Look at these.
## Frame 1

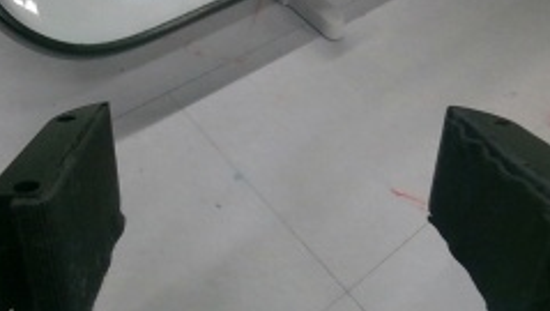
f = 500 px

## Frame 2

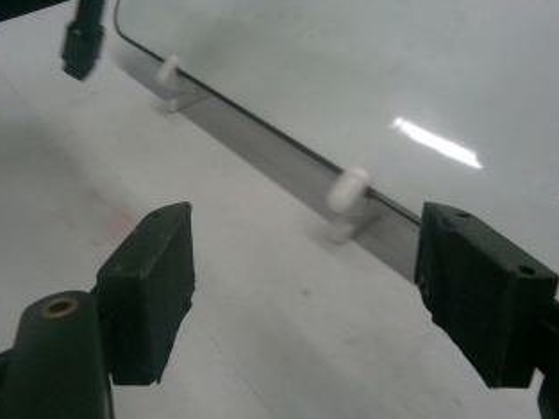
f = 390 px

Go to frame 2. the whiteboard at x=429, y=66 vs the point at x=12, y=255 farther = point at x=12, y=255
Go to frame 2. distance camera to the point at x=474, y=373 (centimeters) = 14.8
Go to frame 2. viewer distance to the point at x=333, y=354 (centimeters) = 15.8
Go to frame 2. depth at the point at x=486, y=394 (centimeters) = 14.3
